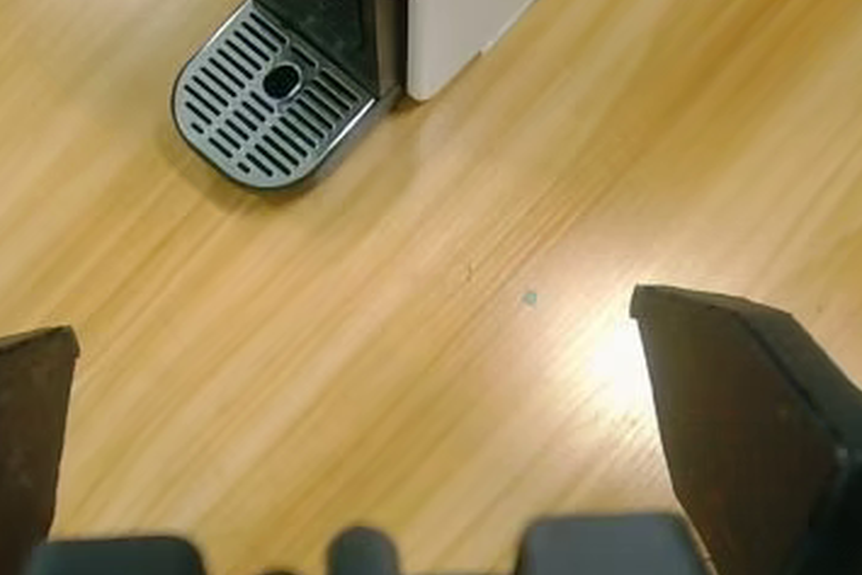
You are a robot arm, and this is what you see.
Operator: i wonder if the grate at <263, 107> is wider than 5 inches
Reply YES or NO.
Robot: NO.
